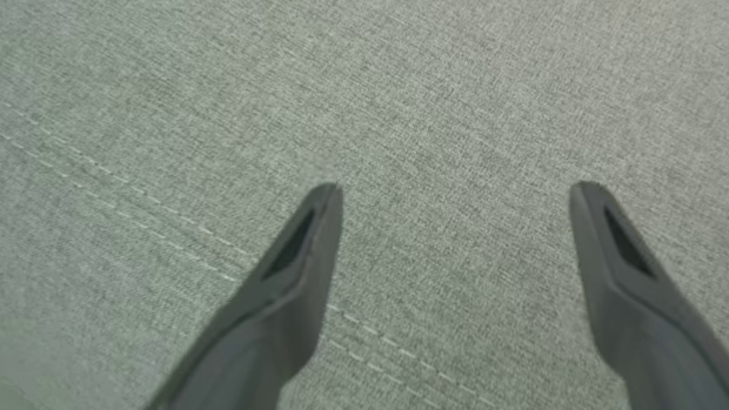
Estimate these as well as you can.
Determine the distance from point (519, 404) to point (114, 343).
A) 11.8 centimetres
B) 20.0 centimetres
A
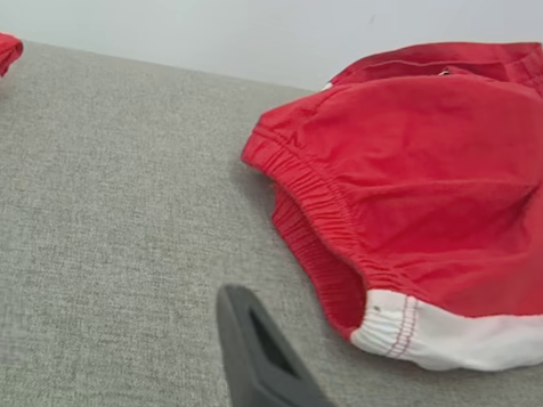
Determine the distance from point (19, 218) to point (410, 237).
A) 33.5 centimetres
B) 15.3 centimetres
B
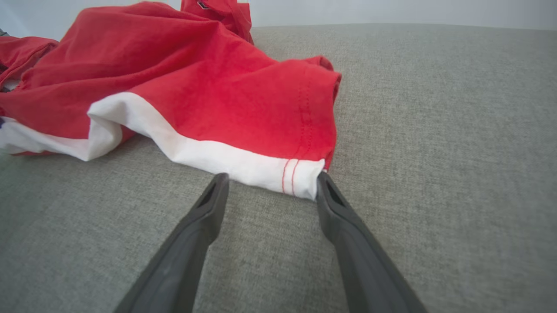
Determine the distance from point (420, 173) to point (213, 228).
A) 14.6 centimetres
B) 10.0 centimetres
B
